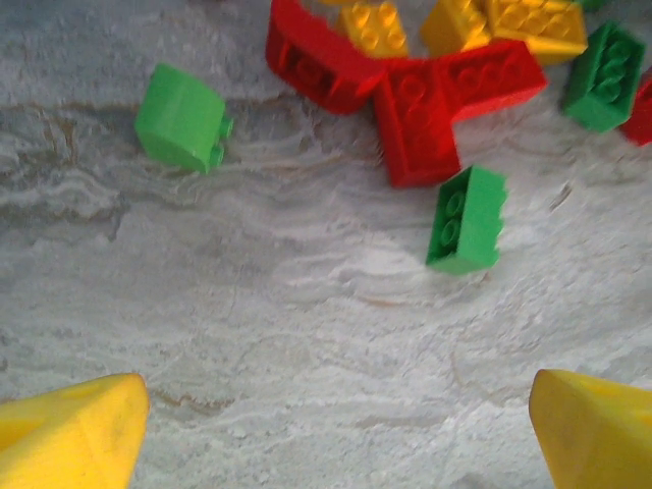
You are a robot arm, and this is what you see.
Q1. In the real world, how wide is the tipped green brick at (183, 116)? Tell me briefly.
A1. About 41 millimetres across.

Q2. How far does the tipped green brick at (183, 116) lie from the point of view of this shot? Tell me briefly.
A2. Estimated at 168 millimetres.

